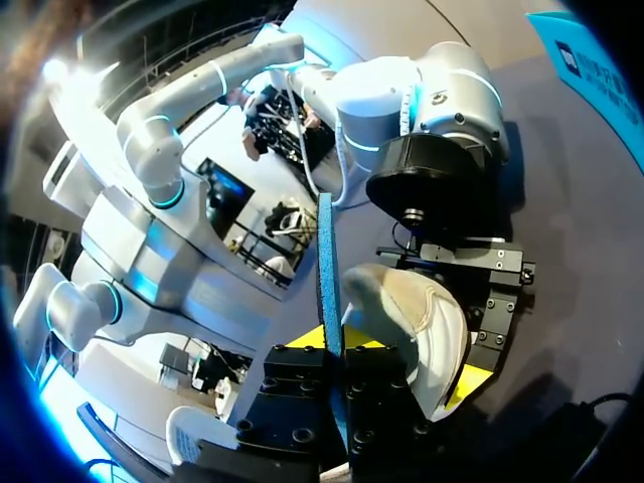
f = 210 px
[request] Hey, which is nearer the camera, the point at [158, 199] or the point at [296, 179]?
[reply] The point at [158, 199].
[request] For this image, determine the depth of the point at [280, 271].
[reply] Roughly 66.2 in.
[request] Let me know the depth of the point at [477, 395].
[reply] Roughly 4.0 in.
[request] How far away from the viewer does the point at [455, 261] sit?
[reply] Roughly 4.8 in.
[request] As seen in the photo, which lies farther from the camera: the point at [286, 250] or the point at [281, 113]?
[reply] The point at [286, 250].
